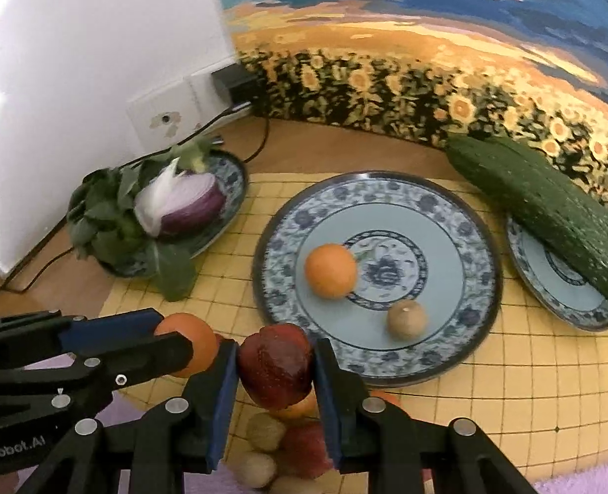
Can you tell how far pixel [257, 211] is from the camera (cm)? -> Around 27.2cm
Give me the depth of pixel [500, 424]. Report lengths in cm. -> Around 13.3cm
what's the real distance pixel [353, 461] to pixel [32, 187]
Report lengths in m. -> Around 0.463m
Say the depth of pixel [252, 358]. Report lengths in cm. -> Around 10.1cm
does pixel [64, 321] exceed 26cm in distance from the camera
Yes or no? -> No
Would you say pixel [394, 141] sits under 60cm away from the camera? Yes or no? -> Yes
